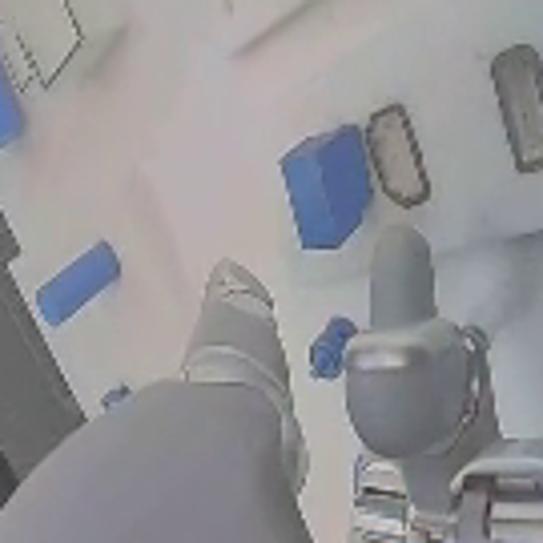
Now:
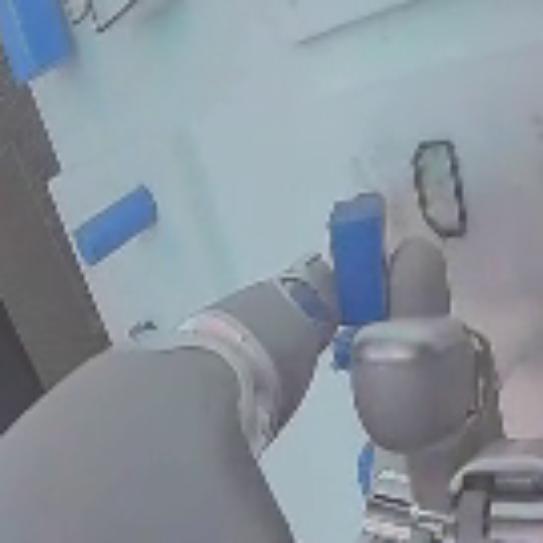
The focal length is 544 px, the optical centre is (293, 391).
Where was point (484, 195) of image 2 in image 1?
[442, 150]
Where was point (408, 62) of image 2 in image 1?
[348, 40]
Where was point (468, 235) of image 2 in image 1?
[432, 197]
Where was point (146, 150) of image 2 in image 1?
[102, 202]
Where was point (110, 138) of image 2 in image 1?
[66, 201]
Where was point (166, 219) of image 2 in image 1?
[128, 269]
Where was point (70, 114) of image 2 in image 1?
[23, 186]
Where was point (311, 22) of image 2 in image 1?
[250, 23]
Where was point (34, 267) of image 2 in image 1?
[4, 361]
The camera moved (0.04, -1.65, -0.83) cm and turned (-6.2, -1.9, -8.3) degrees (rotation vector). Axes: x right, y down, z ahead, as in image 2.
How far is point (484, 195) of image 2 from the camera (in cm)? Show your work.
Same point in image 1: (442, 150)
Lens distortion: too large to triangulate
Depth by eye ≈ 13.4 cm
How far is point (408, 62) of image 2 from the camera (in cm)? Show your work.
Same point in image 1: (348, 40)
Lens distortion: too large to triangulate
Depth by eye ≈ 13.6 cm
